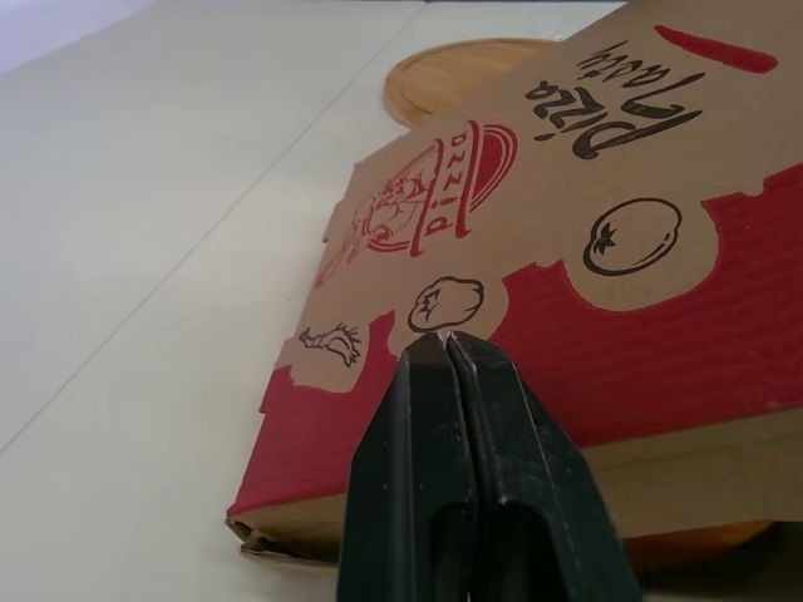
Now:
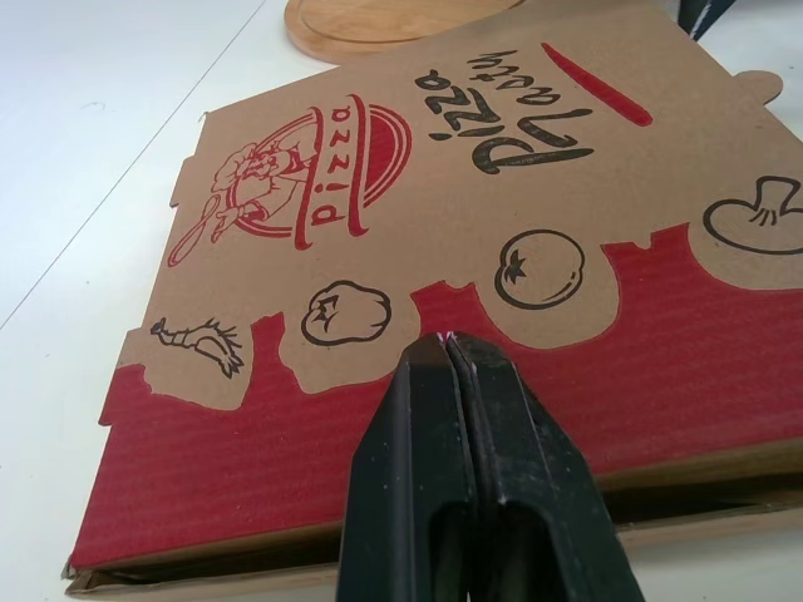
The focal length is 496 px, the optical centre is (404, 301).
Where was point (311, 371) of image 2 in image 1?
hidden
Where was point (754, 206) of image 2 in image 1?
out of view
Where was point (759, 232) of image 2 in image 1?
out of view
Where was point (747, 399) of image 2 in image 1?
out of view
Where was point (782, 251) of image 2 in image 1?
out of view
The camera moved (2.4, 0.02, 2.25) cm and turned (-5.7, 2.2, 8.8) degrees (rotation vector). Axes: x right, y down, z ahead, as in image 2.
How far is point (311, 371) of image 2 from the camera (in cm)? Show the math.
In image 1: hidden, so can't triangulate
Estimated depth ≈ 11.5 cm
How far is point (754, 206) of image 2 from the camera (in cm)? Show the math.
In image 1: out of view, so can't triangulate
Estimated depth ≈ 11.0 cm
